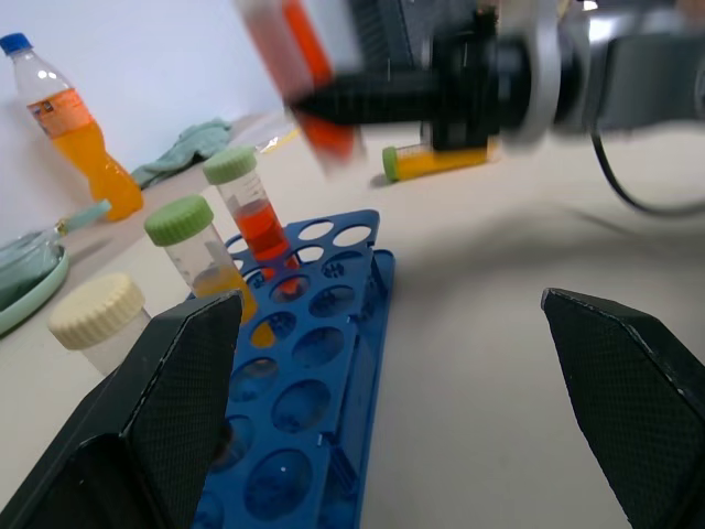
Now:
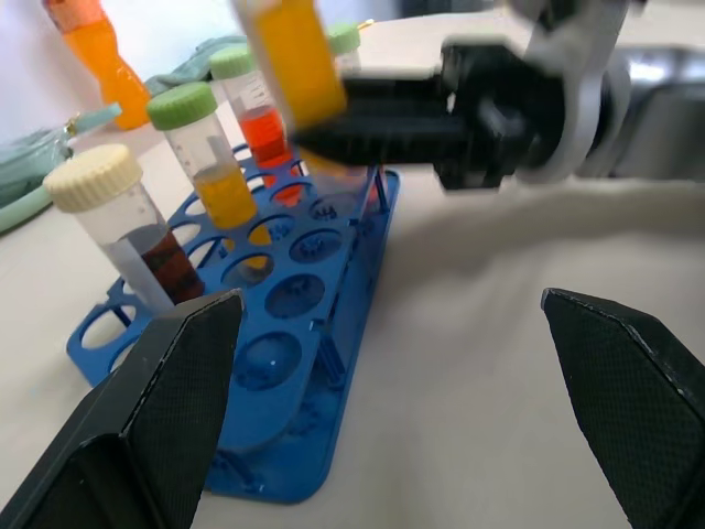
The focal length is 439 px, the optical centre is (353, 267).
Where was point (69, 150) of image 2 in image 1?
[61, 248]
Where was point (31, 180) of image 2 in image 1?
[22, 285]
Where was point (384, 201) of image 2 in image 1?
[382, 283]
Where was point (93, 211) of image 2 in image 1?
[97, 345]
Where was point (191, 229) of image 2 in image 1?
hidden
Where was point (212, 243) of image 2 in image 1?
hidden
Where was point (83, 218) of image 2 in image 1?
[87, 353]
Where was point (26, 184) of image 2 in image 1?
[17, 289]
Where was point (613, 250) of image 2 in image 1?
hidden
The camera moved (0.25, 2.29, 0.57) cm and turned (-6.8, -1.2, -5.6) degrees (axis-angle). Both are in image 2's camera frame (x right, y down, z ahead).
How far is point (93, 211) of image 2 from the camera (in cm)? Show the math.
Match in image 1: (97, 345)
Lens distortion: small
Without the rotation = (97, 345) rotated by (6.8, 1.2, 5.6) degrees = (108, 267)
Parallax in y = 267 - 211 = 56 px
Pixels from centre = 267 - 267 = 0 px
Depth = (focal length * move down - pixels from centre * move ahead) / parallax = (439 * 2.29 - 0 * 0.57) / 56 = (1005.31 - 0) / 56 = 1005.31 / 56 = 18.0 cm
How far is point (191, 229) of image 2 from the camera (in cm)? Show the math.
Match in image 1: hidden, so can't triangulate
Depth ~ 28.1 cm
